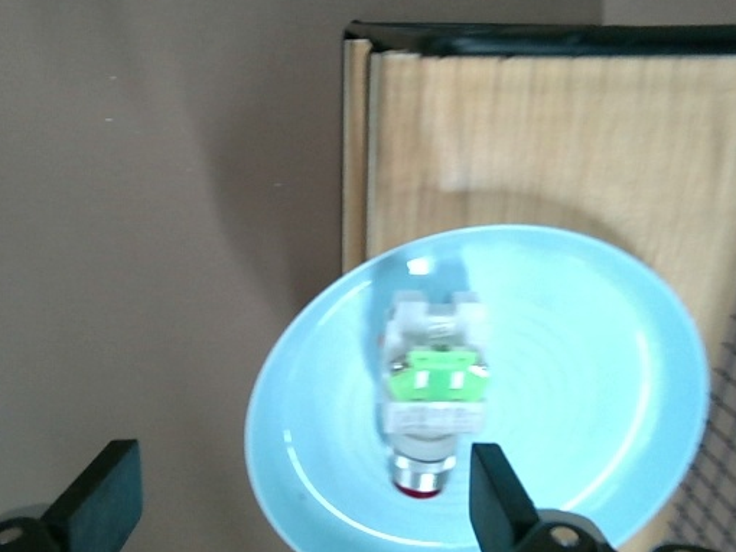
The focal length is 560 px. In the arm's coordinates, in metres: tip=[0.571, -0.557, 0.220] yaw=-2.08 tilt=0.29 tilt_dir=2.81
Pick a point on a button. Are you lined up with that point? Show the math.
Button: pixel (435, 393)
Going straight down, the gripper lands at: (306, 365)
Offset right in the picture ≈ 0.046 m
Offset up in the picture ≈ 0.000 m
Picture right, in the arm's axes = (cos(yaw), sin(yaw)) = (cos(-2.08), sin(-2.08)) = (-0.487, -0.873)
Picture up, in the arm's axes = (-sin(yaw), cos(yaw)) = (0.873, -0.487)
Move = offset right × picture right + offset up × picture up = 0.046 × (-0.487, -0.873) + 0.000 × (0.873, -0.487) = (-0.022, -0.040) m
New position = tip + move = (0.571, -0.557) + (-0.022, -0.040) = (0.549, -0.597) m
Distance to move = √((-0.022)² + (-0.040)²) = 0.046 m
Lined up (within 0.02 m)? 0.046 ≥ 0.02, so no
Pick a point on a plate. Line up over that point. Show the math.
Plate: pixel (583, 387)
Going straight down, the gripper lands at: (306, 365)
Offset right in the picture ≈ 0.117 m
Offset up in the picture ≈ -0.021 m
Picture right, in the arm's axes = (cos(yaw), sin(yaw)) = (cos(-2.08), sin(-2.08)) = (-0.487, -0.873)
Picture up, in the arm's axes = (-sin(yaw), cos(yaw)) = (0.873, -0.487)
Move = offset right × picture right + offset up × picture up = 0.117 × (-0.487, -0.873) + (-0.021) × (0.873, -0.487) = (-0.075, -0.092) m
New position = tip + move = (0.571, -0.557) + (-0.075, -0.092) = (0.496, -0.649) m
Distance to move = √((-0.075)² + (-0.092)²) = 0.119 m
Lined up before moving (within 0.02 m)? 0.119 ≥ 0.02, so no
